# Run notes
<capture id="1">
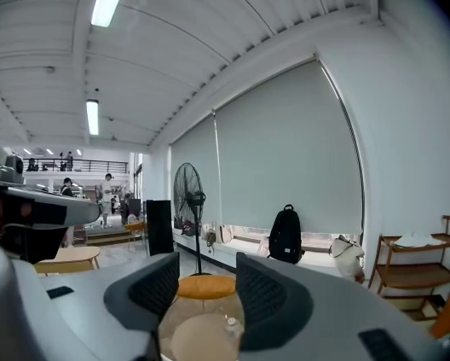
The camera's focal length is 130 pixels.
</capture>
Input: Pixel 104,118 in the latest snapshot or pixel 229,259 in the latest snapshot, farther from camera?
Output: pixel 104,118 in the latest snapshot
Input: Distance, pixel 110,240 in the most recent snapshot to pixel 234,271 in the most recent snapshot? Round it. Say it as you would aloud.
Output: two hundred eighty-three centimetres
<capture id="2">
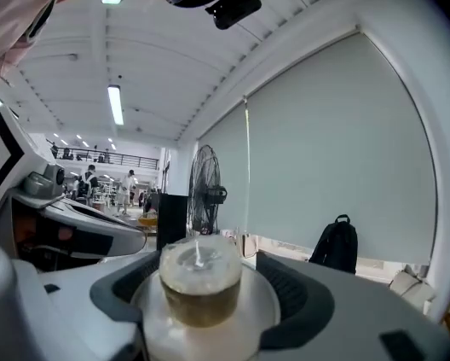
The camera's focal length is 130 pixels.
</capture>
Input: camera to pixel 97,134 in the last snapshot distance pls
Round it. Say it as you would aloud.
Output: two hundred thirty-six centimetres
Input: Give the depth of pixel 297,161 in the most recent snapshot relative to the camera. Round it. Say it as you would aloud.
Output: one hundred seven centimetres
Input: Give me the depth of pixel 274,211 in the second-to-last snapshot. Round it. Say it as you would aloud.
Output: one hundred thirty-five centimetres
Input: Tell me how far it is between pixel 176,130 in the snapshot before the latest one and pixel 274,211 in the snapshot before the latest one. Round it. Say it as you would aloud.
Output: two hundred forty-three centimetres
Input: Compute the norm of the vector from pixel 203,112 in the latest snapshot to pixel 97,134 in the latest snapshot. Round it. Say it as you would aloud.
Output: two hundred ninety-two centimetres
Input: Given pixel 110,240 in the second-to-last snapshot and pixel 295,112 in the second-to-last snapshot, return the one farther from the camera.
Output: pixel 110,240 in the second-to-last snapshot
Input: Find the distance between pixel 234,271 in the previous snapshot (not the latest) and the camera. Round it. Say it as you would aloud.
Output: one hundred forty-one centimetres
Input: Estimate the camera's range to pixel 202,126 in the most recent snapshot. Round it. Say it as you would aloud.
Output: two hundred fifty-three centimetres
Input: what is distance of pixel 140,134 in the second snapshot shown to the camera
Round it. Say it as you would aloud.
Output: two hundred ninety-four centimetres
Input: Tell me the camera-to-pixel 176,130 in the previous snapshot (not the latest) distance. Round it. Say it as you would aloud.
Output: two hundred fifty-four centimetres
